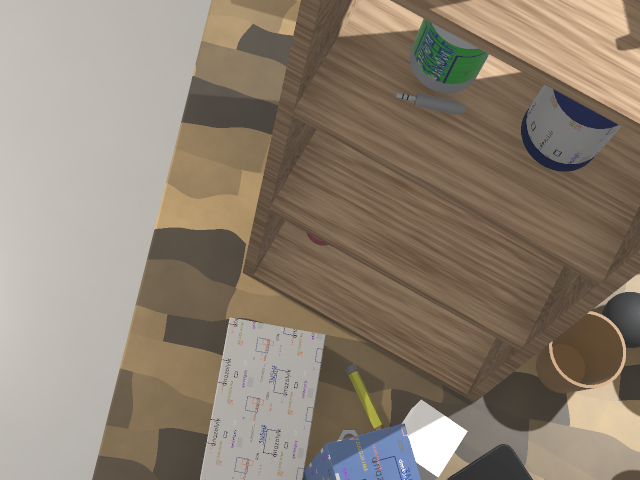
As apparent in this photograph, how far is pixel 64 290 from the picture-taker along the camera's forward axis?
1881mm

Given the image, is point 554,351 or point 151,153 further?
point 151,153

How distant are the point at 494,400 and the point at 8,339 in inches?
33.09

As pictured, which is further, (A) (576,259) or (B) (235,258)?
(B) (235,258)

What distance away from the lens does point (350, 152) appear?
1108 millimetres

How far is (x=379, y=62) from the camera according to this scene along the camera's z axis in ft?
2.976

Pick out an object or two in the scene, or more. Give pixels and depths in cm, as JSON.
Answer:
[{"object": "plug", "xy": [434, 103], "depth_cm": 89.3}, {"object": "pencil", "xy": [364, 397], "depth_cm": 125.9}]

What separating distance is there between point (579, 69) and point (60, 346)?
129.7 centimetres

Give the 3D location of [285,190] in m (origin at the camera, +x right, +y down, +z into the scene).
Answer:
(-0.029, -0.042, 1.091)

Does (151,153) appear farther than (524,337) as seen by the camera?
Yes

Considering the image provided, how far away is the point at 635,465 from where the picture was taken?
4.199 ft

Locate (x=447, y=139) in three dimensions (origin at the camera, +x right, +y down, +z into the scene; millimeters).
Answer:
(89, -70, 895)

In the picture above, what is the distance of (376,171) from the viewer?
43.54 inches

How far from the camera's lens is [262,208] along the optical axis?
43.16 inches

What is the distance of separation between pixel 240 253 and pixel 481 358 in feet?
0.862

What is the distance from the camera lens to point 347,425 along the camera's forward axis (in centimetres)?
125.8

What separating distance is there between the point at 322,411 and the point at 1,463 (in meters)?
0.713

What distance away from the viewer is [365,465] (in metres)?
1.045
